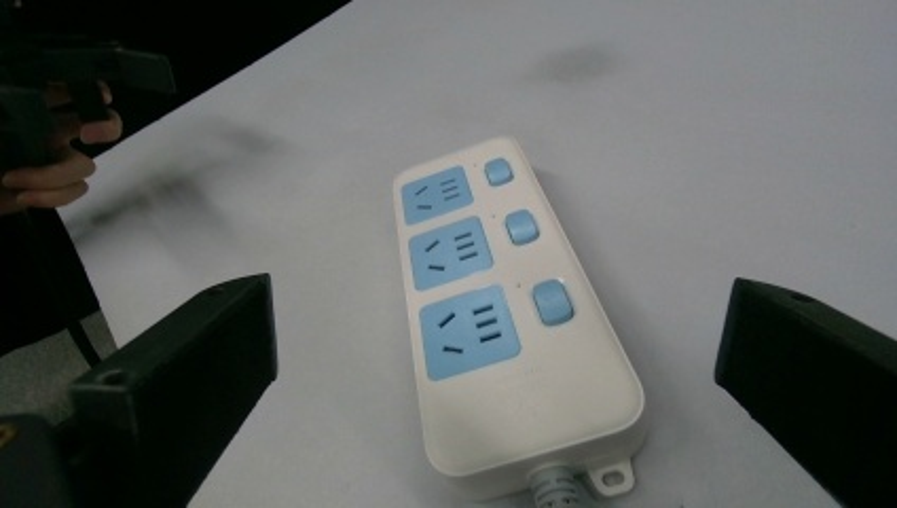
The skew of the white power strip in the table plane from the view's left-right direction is 80°.
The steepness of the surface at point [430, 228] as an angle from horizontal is 0°.
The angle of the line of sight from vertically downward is 46°.
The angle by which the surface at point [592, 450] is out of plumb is 6°.
